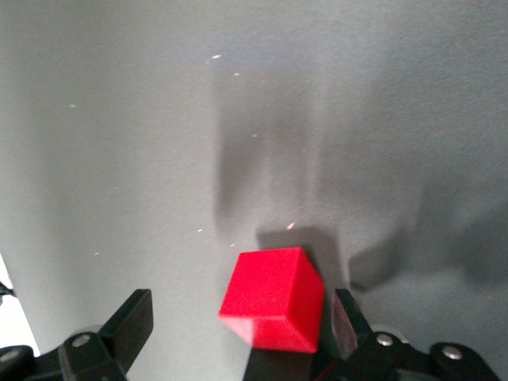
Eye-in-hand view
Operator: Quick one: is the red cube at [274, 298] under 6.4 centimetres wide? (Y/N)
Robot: Y
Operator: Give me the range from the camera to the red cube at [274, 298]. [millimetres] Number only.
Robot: 123
